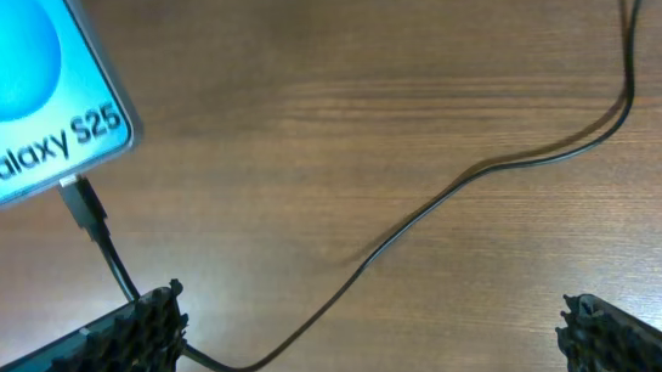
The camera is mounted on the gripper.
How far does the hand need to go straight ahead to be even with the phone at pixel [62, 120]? 6.4cm
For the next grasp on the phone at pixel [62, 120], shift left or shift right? Left
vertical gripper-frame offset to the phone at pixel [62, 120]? 2.8cm up
